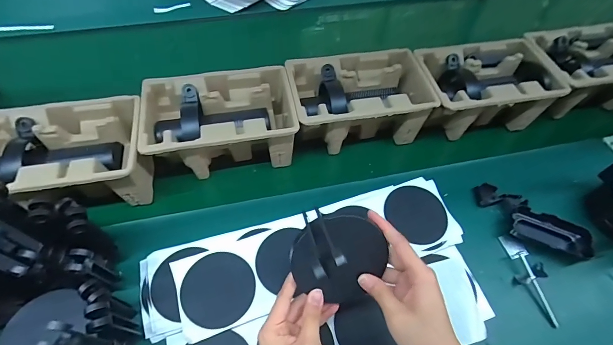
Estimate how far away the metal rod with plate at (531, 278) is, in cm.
46.2
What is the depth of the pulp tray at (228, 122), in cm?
53.2
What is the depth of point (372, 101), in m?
0.52
